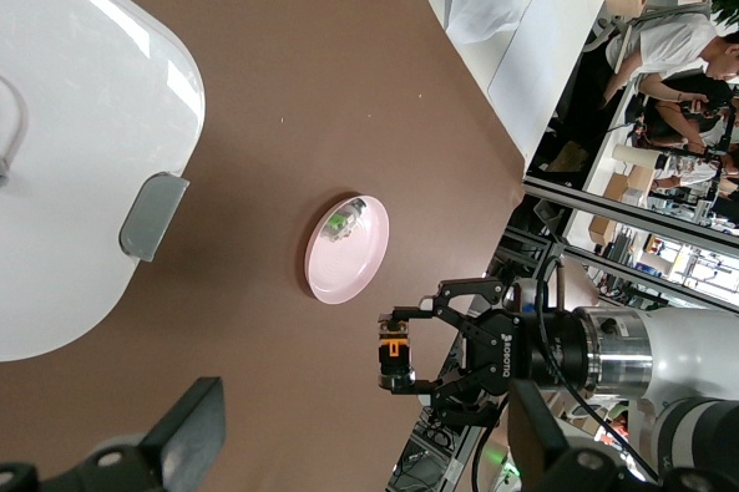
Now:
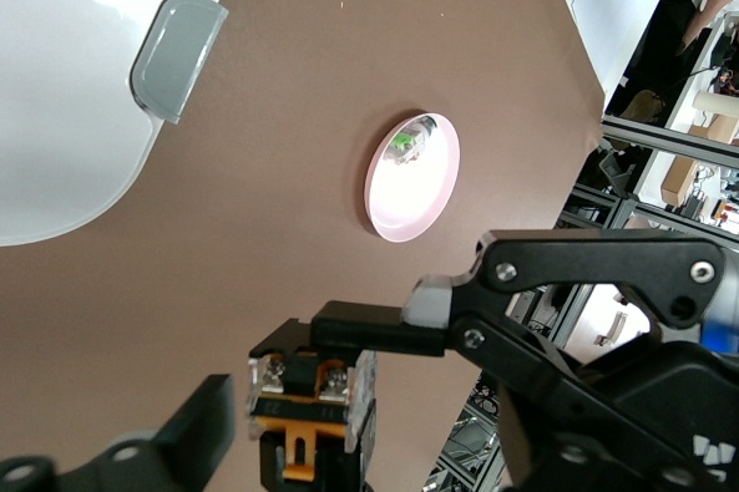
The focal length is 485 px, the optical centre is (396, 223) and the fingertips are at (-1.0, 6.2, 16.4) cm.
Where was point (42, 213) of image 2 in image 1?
[49, 334]
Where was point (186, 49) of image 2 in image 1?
[159, 211]
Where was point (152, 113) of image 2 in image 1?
[133, 256]
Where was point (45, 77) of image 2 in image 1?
[62, 246]
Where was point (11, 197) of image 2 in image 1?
[30, 326]
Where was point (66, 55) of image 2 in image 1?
[77, 230]
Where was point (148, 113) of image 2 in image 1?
[131, 257]
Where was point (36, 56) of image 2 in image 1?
[57, 234]
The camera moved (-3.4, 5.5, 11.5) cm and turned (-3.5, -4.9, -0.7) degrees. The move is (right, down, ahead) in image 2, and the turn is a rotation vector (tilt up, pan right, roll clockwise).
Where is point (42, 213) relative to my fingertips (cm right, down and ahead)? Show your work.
Same point in image 1: (49, 334)
Lens distortion: small
Corrected for the turn = (49, 334) rotated by (3.5, 4.9, 0.7) degrees = (111, 294)
Parallax in y = 294 − 213 = 81 px
Pixels from centre = 294 − 223 = 71 px
Depth = (focal length × move down − pixels from centre × move ahead) / parallax = (485 × 5.5 − 71 × 11.5) / 81 = (2667.5 − 816.5) / 81 = 1851 / 81 = 22.9 cm
Right of the camera ≈ -16.9 cm
Down from the camera ≈ -0.5 cm
Offset = (right, down, depth) − fingertips = (-16.9, -0.5, 22.9) − (-1.0, 6.2, 16.4) = (-15.9, -6.7, 6.5) cm
Would closing now pinch that exact spot? no
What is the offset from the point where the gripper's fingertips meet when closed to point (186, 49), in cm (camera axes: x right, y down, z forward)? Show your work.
Same point in image 1: (159, 211)
Lens distortion: small
Corrected for the turn = (159, 211) rotated by (3.5, 4.9, 0.7) degrees = (208, 180)
Parallax in y = 180 − 49 = 131 px
Pixels from centre = 180 − 223 = -43 px
Depth = (focal length × move down − pixels from centre × move ahead) / parallax = (485 × 5.5 − (-43) × 11.5) / 131 = (2667.5 − (-494.5)) / 131 = 3162 / 131 = 24.1 cm
Right of the camera ≈ -10.6 cm
Down from the camera ≈ -8.8 cm
Offset = (right, down, depth) − fingertips = (-10.6, -8.8, 24.1) − (-1.0, 6.2, 16.4) = (-9.6, -15.0, 7.7) cm
Would closing now pinch that exact spot? no
